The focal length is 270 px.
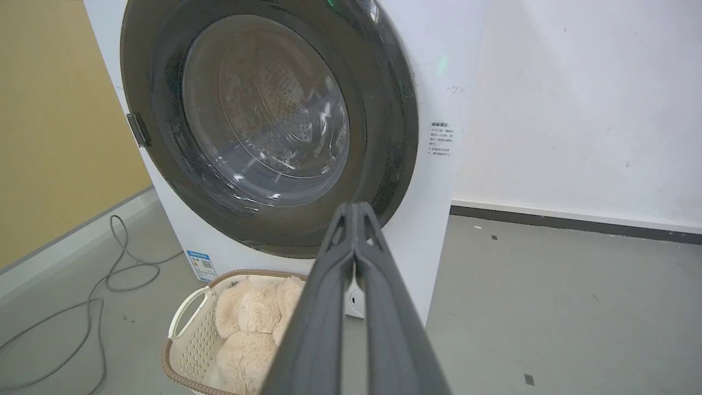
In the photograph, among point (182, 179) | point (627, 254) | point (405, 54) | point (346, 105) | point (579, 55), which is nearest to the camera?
point (405, 54)

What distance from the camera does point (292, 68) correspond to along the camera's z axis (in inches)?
16.04

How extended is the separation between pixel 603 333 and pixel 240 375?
2.623ft

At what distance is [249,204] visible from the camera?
20.45 inches

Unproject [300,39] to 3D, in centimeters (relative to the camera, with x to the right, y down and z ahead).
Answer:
(-6.5, -21.4, 36.0)

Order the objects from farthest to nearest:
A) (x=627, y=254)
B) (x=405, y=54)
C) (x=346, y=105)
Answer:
(x=627, y=254), (x=346, y=105), (x=405, y=54)

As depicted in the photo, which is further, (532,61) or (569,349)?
(532,61)

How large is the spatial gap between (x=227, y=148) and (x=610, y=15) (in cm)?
88.7

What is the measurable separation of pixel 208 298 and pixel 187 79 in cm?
42.6

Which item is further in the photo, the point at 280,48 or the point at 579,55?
the point at 579,55

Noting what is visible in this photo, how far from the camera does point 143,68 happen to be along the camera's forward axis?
40.9 cm

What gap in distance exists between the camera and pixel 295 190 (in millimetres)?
514

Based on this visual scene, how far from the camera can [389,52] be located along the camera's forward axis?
29.9 cm

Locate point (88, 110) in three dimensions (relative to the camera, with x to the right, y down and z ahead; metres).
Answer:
(-0.880, -0.293, 0.869)

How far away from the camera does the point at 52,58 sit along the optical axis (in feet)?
2.452

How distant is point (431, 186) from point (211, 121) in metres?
0.411

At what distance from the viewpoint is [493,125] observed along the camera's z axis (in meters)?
0.780

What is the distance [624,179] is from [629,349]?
0.474m

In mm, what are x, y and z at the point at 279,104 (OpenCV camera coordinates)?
(-118, -158, 460)

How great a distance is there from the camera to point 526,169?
82.3 cm

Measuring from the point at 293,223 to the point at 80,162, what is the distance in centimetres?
91.7

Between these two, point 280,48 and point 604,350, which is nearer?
point 280,48

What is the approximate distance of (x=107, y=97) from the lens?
36.14 inches
